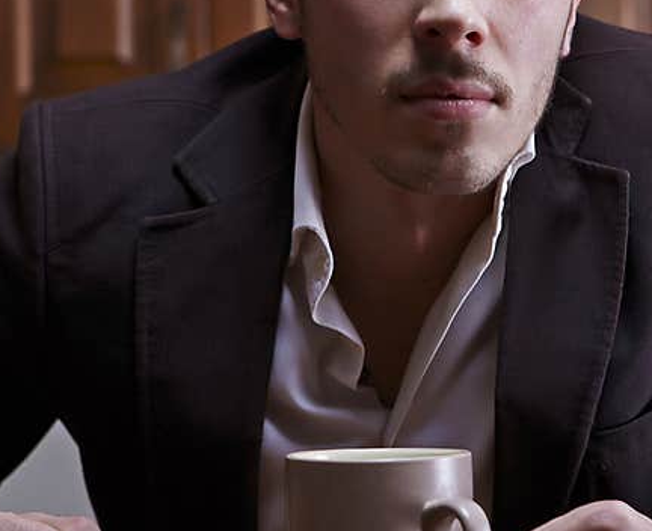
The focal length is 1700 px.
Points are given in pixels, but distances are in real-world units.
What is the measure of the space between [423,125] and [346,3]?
10 cm

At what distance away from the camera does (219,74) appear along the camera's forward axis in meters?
1.42

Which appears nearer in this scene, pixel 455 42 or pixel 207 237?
pixel 455 42

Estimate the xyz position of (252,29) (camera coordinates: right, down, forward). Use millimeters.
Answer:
(-106, -344, 2478)

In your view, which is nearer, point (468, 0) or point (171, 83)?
point (468, 0)

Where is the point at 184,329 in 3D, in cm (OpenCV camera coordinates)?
(-10, 5, 124)

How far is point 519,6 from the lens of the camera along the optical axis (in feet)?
3.58

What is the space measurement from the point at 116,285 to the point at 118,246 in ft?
0.10

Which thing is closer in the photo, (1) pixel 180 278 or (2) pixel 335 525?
(2) pixel 335 525

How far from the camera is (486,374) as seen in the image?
4.10 ft

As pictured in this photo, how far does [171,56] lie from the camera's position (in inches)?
98.5

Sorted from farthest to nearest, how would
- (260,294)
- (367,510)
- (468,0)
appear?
(260,294) → (468,0) → (367,510)

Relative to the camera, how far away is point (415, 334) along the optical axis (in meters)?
1.31

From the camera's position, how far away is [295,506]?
0.82m

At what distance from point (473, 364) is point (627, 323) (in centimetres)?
12

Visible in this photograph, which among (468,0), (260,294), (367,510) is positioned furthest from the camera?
(260,294)

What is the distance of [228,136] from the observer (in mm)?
1329

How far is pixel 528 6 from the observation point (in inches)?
43.2

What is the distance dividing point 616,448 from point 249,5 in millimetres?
1413

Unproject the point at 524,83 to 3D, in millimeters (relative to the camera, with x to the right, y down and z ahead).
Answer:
(130, -119, 1108)

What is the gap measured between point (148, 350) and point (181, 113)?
219 millimetres

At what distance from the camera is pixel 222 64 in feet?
4.70
